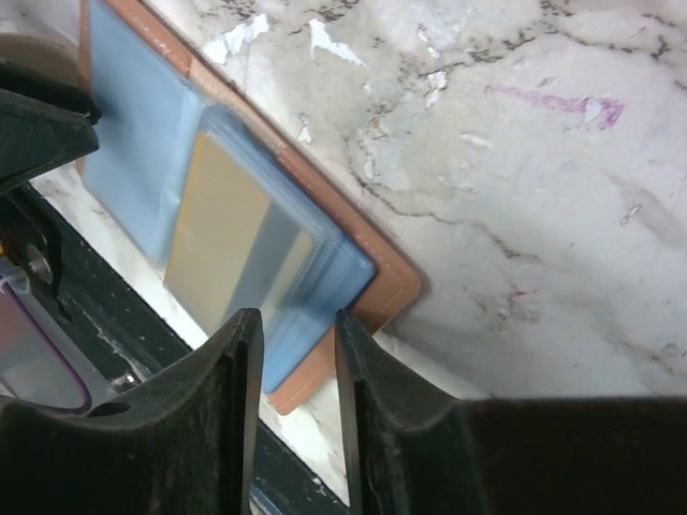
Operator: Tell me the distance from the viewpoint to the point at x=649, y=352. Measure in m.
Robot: Around 0.108 metres.
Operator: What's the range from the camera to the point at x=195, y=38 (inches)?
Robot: Roughly 5.8 inches.
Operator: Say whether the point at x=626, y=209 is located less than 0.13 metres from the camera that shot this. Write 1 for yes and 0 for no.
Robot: 1
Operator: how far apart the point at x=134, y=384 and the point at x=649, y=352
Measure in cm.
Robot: Estimated: 29.8 centimetres.
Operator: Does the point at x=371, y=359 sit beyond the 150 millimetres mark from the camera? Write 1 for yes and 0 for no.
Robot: 0
